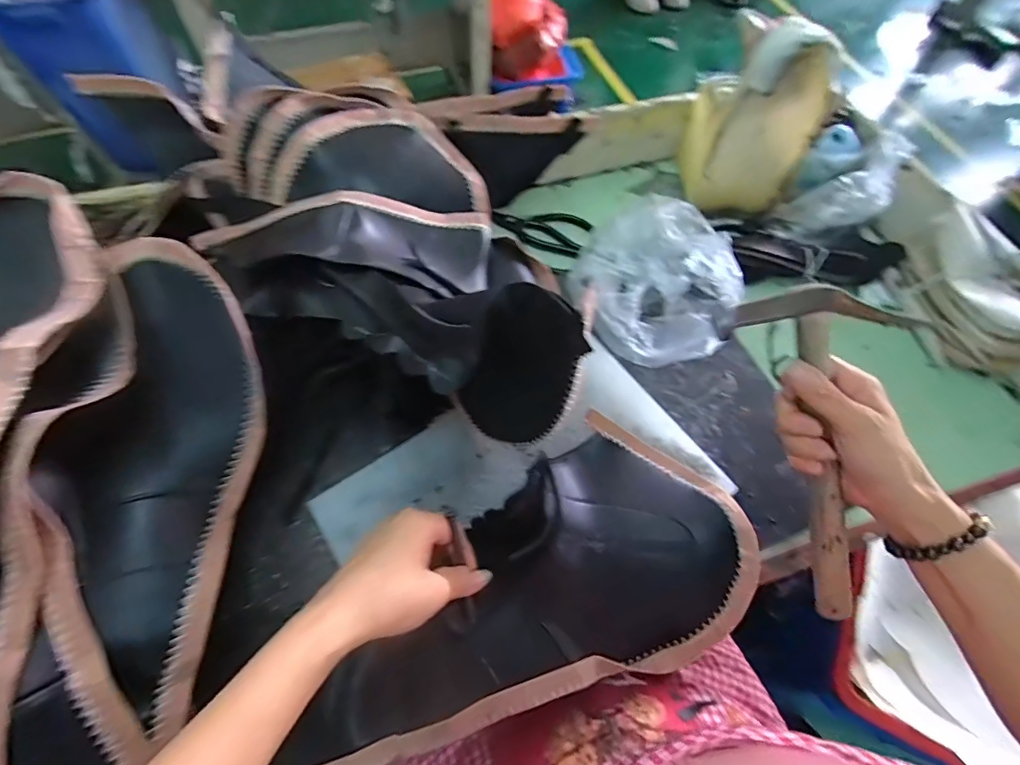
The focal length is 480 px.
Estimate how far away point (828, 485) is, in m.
0.328
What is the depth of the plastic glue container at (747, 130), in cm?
57.0
